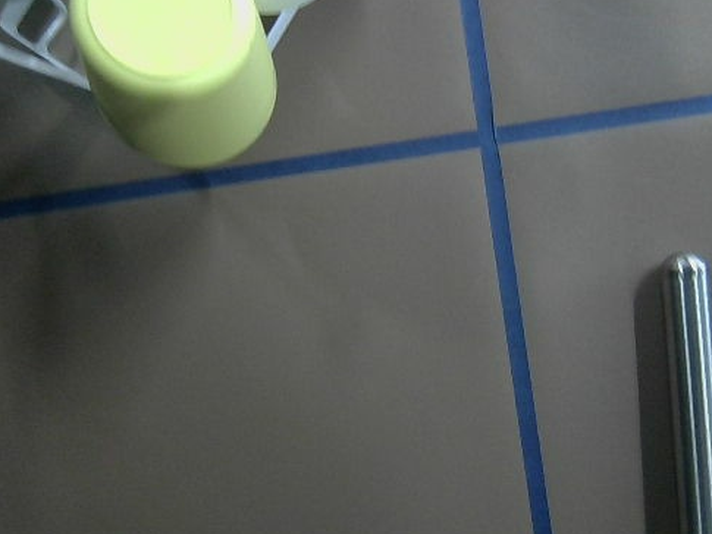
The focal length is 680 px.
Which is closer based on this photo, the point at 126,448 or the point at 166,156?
the point at 166,156

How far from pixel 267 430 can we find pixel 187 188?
0.142 meters

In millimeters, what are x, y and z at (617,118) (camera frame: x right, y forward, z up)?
(140, 356, 80)

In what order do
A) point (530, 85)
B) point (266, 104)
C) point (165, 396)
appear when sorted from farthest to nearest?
point (165, 396), point (530, 85), point (266, 104)

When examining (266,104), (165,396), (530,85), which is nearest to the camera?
(266,104)

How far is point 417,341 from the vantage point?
1.228 feet

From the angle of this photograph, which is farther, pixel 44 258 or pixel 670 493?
pixel 44 258

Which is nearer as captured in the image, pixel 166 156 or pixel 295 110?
pixel 166 156

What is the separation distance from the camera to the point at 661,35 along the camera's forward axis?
35.1 cm

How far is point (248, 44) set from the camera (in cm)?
22.6

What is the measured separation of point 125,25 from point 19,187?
8.23 inches

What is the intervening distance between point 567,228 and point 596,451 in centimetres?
12.3

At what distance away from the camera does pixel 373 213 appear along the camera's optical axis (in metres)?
0.373

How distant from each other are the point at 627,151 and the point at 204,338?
0.252 metres

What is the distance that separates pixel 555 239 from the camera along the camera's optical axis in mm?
363

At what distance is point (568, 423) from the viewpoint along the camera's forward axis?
367 mm

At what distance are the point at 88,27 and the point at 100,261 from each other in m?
0.194

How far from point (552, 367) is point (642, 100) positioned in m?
0.151

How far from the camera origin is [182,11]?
0.722ft

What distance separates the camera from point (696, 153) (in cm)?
35.3

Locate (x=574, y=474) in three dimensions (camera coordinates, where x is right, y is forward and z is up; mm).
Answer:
(119, 369, -113)

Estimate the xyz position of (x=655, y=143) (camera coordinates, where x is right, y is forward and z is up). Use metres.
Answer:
(0.160, 0.355, 0.066)

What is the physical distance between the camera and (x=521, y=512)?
37.3 centimetres
